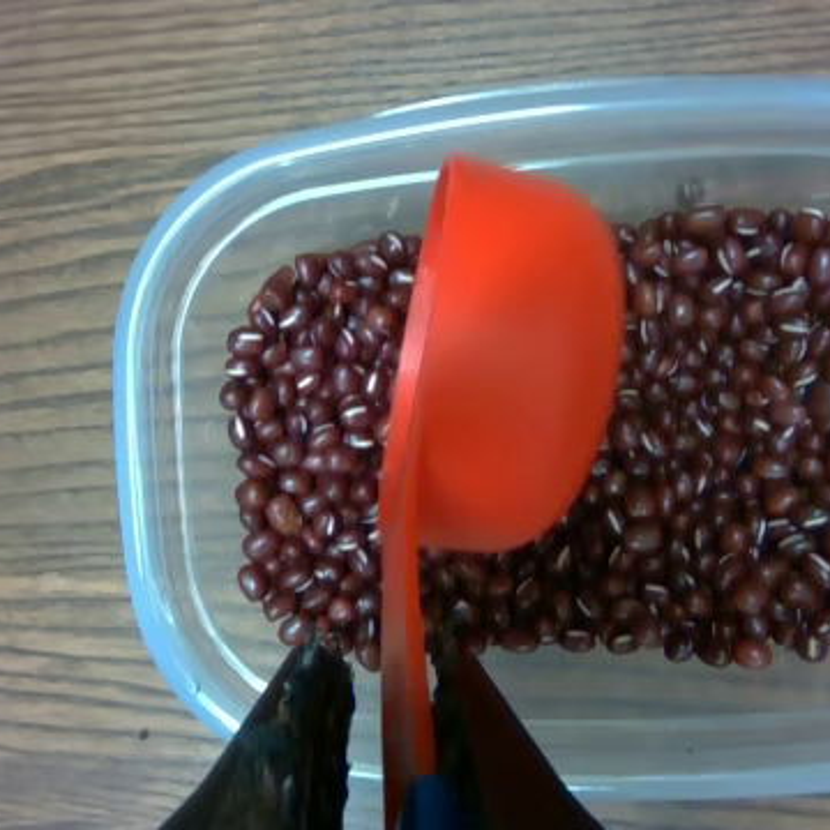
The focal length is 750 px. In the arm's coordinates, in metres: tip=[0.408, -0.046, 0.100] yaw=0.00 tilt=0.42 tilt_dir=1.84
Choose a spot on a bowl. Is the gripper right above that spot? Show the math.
Bowl: at (653, 729)
Spot straight below the gripper: (437, 565)
Offset right in the picture ~ 0.054 m
Offset up in the picture ~ -0.049 m
Picture right, in the arm's axes = (cos(yaw), sin(yaw)) = (cos(0.00), sin(0.00)) = (1.000, 0.000)
Picture up, in the arm's axes = (-sin(yaw), cos(yaw)) = (0.000, 1.000)
Move = offset right * picture right + offset up * picture up = 0.054 * (1.000, 0.000) + (-0.049) * (0.000, 1.000) = (0.054, -0.049) m
Target = tip + move = (0.408, -0.046) + (0.054, -0.049) = (0.462, -0.095) m
Distance to move = sqrt(0.054**2 + (-0.049)**2) = 0.073 m
Lined up (within 0.02 m)? 0.073 >= 0.02, so no
